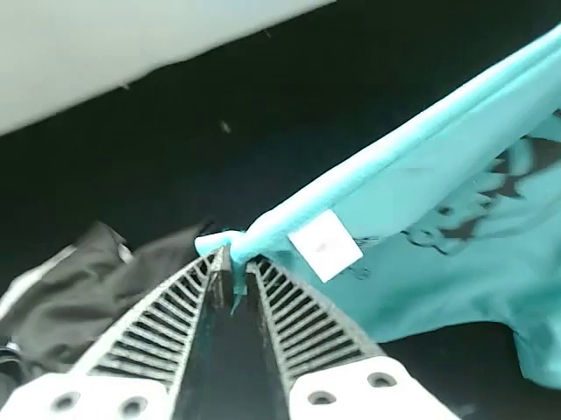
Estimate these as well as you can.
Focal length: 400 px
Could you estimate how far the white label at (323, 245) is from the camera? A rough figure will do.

5 in

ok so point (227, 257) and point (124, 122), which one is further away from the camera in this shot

point (124, 122)

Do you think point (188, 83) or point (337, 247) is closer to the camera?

point (337, 247)

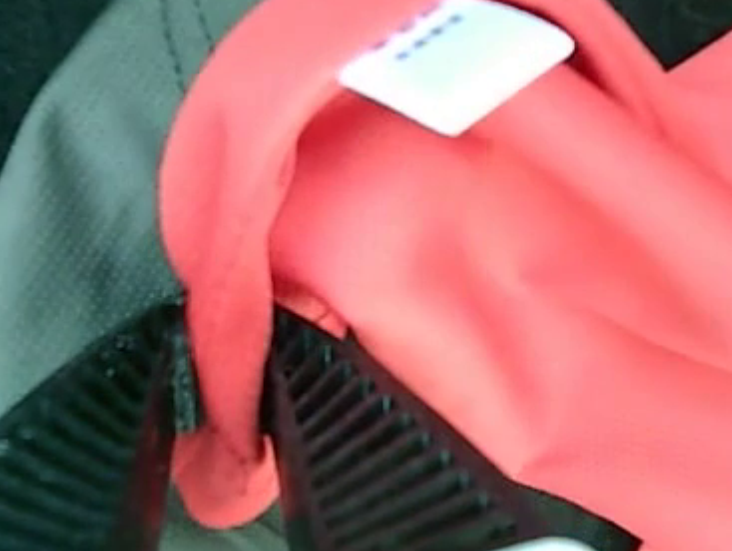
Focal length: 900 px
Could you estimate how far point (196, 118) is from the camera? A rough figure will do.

5 in

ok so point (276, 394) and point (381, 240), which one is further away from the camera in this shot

point (381, 240)

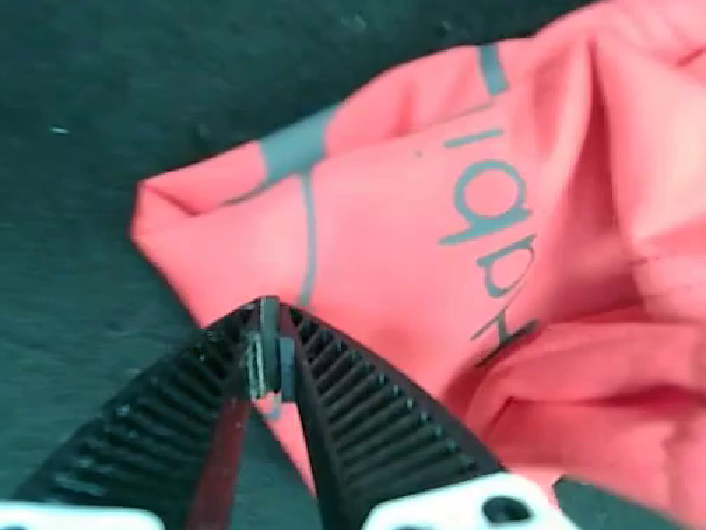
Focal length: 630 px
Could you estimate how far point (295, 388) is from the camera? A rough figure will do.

5 in

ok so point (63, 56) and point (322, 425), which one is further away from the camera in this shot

point (63, 56)

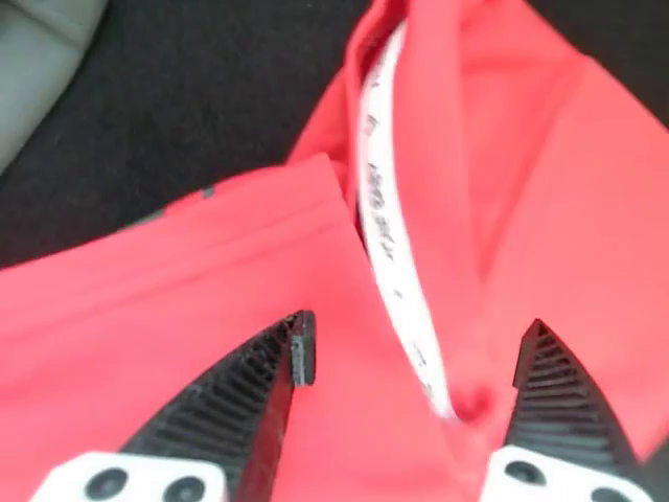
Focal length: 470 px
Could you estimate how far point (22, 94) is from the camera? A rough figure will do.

6 in

